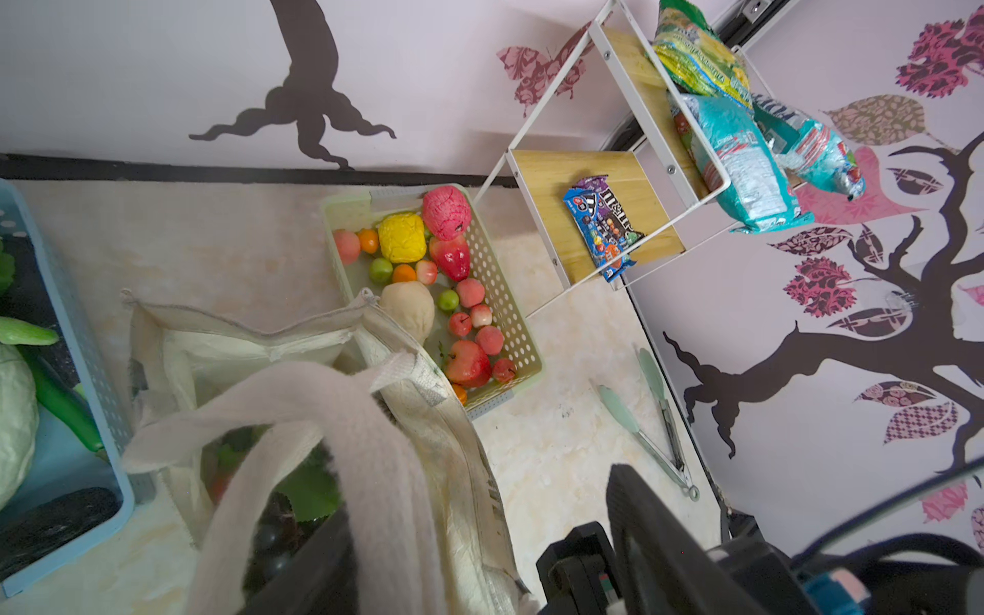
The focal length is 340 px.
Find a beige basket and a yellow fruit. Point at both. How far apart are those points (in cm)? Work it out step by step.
Beige basket: at (353, 212), depth ≈ 44.5 cm
Yellow fruit: at (401, 229), depth ≈ 46.8 cm
Offset in the image plane ≈ 5.8 cm
Depth offset = 46.8 - 44.5 = 2.3 cm
Total distance = √(offset in the image plane² + depth offset²) = √(5.8² + 2.3²) = 6.2 cm
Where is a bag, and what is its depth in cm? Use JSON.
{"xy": [428, 528], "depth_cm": 7.5}
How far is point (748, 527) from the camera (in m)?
0.636
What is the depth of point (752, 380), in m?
0.623
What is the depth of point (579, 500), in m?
0.505
